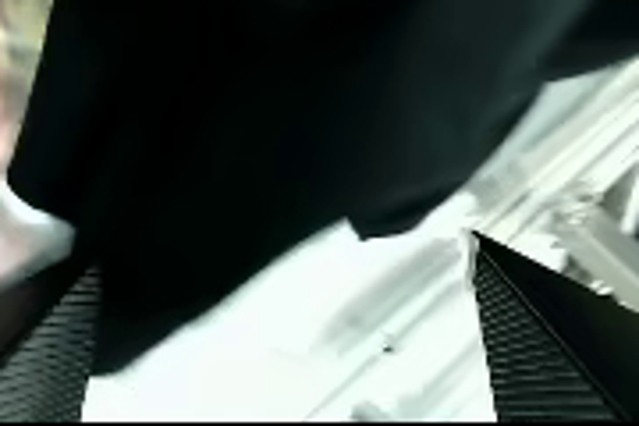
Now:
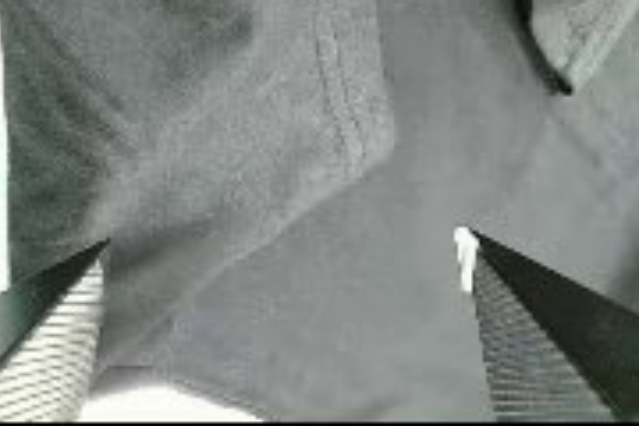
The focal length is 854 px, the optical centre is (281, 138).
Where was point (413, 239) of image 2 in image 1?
out of view
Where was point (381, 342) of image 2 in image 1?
out of view
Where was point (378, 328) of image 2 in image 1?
out of view
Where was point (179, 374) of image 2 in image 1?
out of view
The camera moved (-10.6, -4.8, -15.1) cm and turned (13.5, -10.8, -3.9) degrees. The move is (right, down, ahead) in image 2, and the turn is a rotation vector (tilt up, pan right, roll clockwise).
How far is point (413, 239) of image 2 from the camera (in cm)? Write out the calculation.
In image 1: out of view, so can't triangulate
Depth by eye ≈ 28.3 cm
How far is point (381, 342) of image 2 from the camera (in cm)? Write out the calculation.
In image 1: out of view, so can't triangulate
Depth by eye ≈ 29.2 cm
